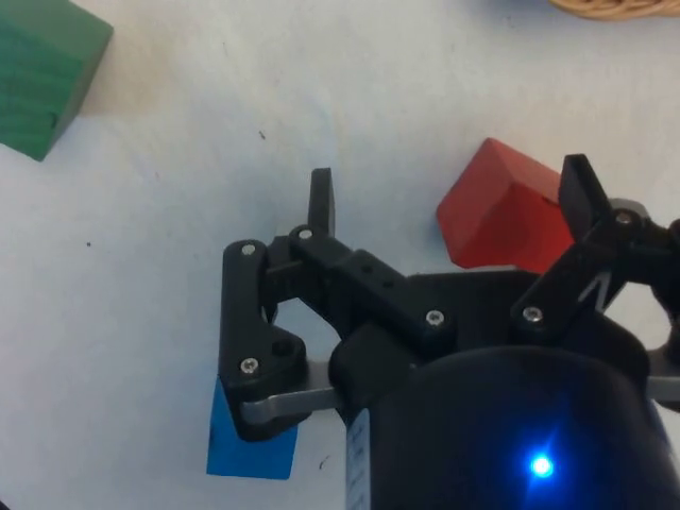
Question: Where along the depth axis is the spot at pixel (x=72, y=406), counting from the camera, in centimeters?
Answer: 41.2cm or so.

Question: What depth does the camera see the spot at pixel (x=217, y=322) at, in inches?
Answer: Depth: 14.9in.

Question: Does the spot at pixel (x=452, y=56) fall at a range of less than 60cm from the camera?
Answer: yes

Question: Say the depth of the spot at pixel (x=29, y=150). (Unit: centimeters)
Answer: Depth: 26.2cm.

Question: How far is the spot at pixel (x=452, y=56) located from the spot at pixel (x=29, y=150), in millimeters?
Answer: Roughly 186mm.

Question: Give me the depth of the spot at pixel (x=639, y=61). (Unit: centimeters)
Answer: I'd say 30.3cm.

